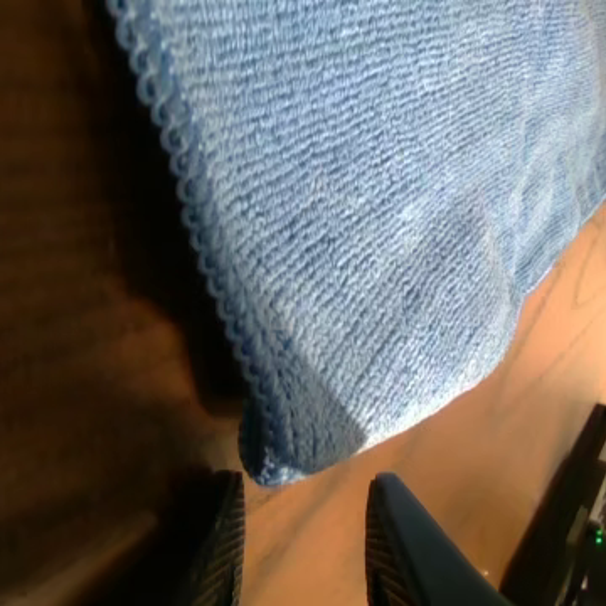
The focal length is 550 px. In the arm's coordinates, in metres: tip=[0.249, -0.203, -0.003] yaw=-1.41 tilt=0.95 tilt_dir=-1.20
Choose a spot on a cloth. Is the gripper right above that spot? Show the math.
Cloth: pixel (399, 133)
Spot straight below the gripper: (294, 496)
Offset right in the image ≈ 0.040 m
Offset up in the image ≈ 0.061 m
Image right, in the arm's axes = (cos(yaw), sin(yaw)) = (cos(-1.41), sin(-1.41)) = (0.160, -0.987)
Image up, in the arm's axes = (-sin(yaw), cos(yaw)) = (0.987, 0.160)
Move = offset right * image right + offset up * image up = 0.040 * (0.160, -0.987) + 0.061 * (0.987, 0.160) = (0.067, -0.030) m
Target = tip + move = (0.249, -0.203) + (0.067, -0.030) = (0.316, -0.233) m
Length of the move = sqrt(0.067^2 + (-0.030)^2) = 0.073 m
Lined up (within 0.02 m)? 0.073 >= 0.02, so no
